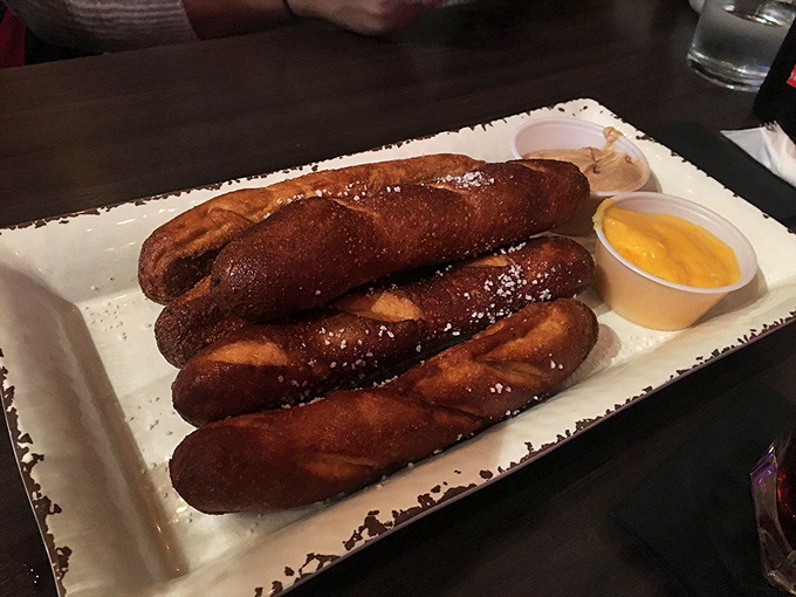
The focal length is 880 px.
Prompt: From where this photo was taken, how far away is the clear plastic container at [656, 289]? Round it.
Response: Approx. 14 inches

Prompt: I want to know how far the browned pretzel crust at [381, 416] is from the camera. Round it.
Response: Approx. 11 inches

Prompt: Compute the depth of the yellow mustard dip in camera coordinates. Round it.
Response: Approx. 14 inches

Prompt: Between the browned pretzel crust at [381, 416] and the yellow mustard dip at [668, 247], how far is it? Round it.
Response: Approx. 6 inches

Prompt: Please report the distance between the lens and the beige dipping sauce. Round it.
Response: Approx. 16 inches

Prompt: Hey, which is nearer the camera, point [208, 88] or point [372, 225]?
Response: Point [372, 225]

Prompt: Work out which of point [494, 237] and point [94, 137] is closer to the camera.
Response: Point [494, 237]

